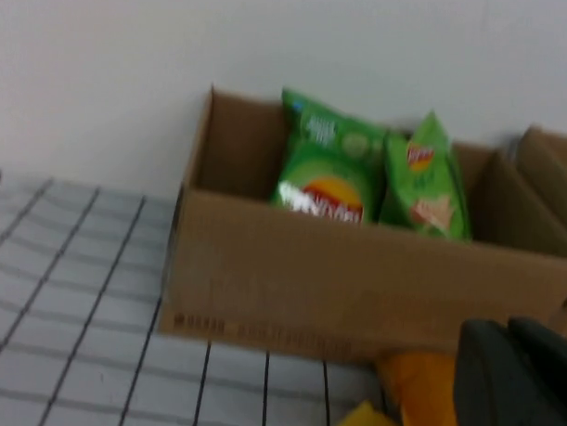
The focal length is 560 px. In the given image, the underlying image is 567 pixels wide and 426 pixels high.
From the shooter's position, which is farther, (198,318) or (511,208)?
(511,208)

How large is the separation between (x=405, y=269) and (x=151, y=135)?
32.3cm

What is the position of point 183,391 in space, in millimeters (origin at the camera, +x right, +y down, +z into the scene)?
(-75, 134, 421)

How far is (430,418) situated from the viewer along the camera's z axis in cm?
38.8

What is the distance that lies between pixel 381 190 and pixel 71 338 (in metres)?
0.295

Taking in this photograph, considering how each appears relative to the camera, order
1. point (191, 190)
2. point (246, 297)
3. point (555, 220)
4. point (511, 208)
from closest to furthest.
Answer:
1. point (191, 190)
2. point (246, 297)
3. point (555, 220)
4. point (511, 208)

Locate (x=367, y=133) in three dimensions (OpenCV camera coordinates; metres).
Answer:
(0.079, -0.076, 0.531)

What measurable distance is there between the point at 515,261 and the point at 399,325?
10.2 centimetres

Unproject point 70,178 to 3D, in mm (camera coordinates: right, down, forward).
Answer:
(-238, -38, 629)

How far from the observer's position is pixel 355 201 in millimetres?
508

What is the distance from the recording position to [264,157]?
23.51 inches

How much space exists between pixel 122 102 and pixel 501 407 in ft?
1.835

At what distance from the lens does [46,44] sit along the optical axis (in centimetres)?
54.9

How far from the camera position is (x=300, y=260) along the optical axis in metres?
0.410

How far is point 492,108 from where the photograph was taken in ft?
1.966

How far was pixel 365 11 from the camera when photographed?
1.774 feet

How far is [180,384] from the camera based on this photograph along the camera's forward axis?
16.75 inches

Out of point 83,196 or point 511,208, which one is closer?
point 511,208

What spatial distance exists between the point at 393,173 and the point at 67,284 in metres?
0.300

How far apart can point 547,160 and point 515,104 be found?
79 mm

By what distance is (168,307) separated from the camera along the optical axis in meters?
0.442

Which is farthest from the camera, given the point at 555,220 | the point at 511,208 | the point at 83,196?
the point at 83,196

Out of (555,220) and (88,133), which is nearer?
(555,220)
